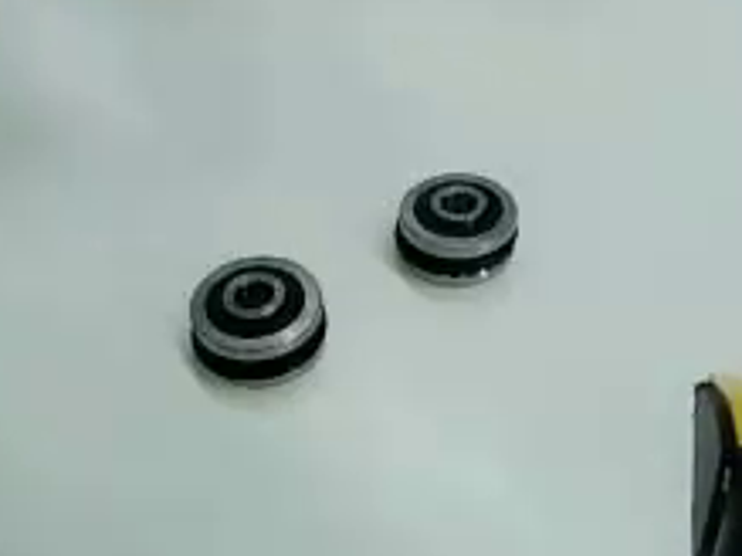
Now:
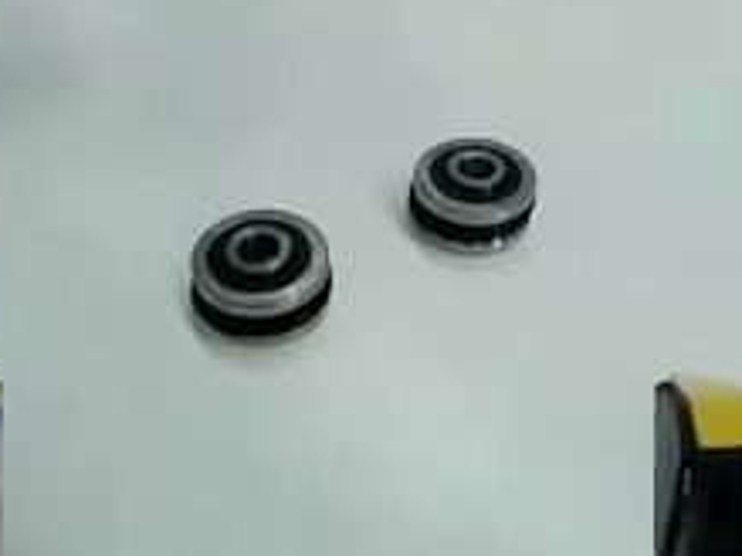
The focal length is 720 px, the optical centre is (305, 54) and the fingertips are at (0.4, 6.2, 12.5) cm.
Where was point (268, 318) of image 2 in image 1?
[267, 361]
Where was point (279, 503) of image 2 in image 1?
[288, 534]
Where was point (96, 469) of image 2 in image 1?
[106, 510]
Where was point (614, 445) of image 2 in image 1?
[617, 466]
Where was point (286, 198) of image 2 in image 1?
[276, 244]
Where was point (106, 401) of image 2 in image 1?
[113, 446]
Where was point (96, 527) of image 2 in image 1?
out of view
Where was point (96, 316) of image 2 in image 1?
[97, 366]
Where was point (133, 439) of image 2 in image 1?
[141, 480]
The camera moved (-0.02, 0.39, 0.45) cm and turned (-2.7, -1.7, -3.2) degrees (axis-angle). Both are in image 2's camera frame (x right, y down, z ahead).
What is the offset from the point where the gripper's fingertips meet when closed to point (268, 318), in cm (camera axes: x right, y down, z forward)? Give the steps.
In image 1: (267, 361)
Lens distortion: too large to triangulate
Estimated depth ~ 19.1 cm
Right of the camera ~ -1.0 cm
Down from the camera ~ 7.4 cm
From the fingertips = (right, down, depth) - fingertips = (-1.0, 7.4, 19.1) - (0.4, 6.2, 12.5) = (-1.4, 1.2, 6.6) cm
Between the fingers? no
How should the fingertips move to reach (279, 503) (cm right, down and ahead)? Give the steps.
In image 1: (288, 534)
Lens distortion: too large to triangulate
Estimated depth ~ 15.3 cm
Right of the camera ~ -0.7 cm
Down from the camera ~ 11.1 cm
From the fingertips = (right, down, depth) - fingertips = (-0.7, 11.1, 15.3) - (0.4, 6.2, 12.5) = (-1.1, 4.9, 2.8) cm
Between the fingers? no
